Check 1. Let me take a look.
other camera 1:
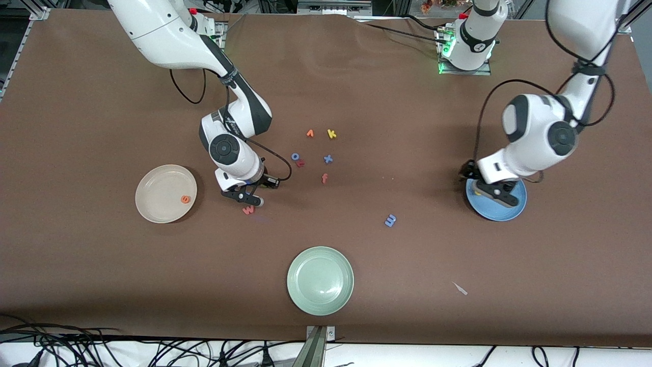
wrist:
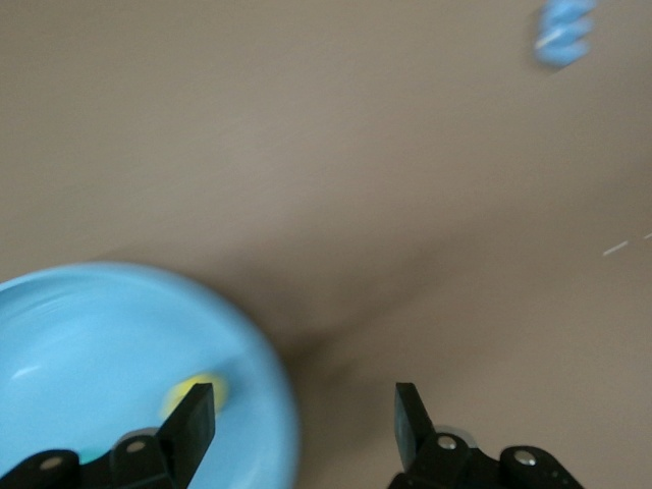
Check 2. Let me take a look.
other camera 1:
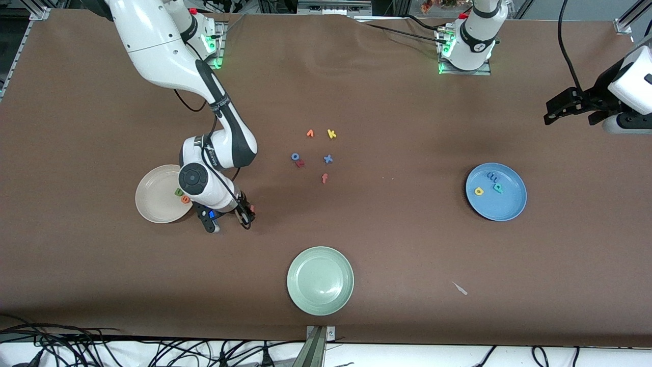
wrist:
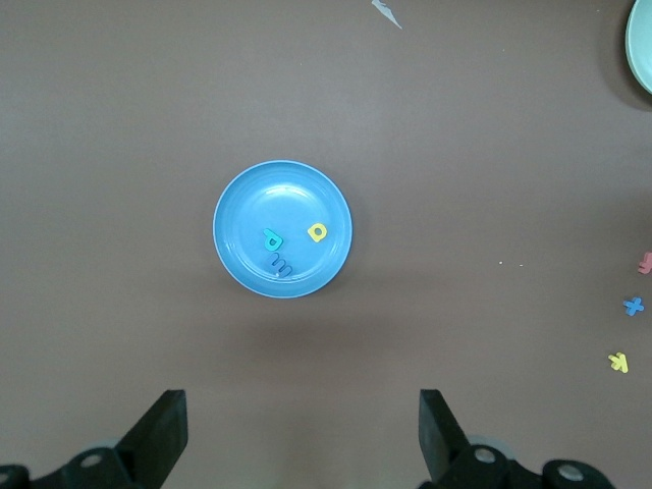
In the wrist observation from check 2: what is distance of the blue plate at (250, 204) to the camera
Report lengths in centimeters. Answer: 57cm
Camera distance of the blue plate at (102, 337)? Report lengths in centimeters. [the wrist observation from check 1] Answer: 22cm
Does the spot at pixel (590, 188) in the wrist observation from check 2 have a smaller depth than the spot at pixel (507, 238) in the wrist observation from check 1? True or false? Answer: False
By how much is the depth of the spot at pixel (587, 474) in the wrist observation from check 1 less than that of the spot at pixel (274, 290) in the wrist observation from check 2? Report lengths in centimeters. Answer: 31cm
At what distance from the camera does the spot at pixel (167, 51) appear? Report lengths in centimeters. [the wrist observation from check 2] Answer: 54cm
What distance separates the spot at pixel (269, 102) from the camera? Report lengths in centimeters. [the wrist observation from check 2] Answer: 55cm
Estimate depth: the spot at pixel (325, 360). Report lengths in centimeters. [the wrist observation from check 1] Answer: 24cm
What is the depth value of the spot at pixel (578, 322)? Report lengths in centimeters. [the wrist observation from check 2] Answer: 62cm
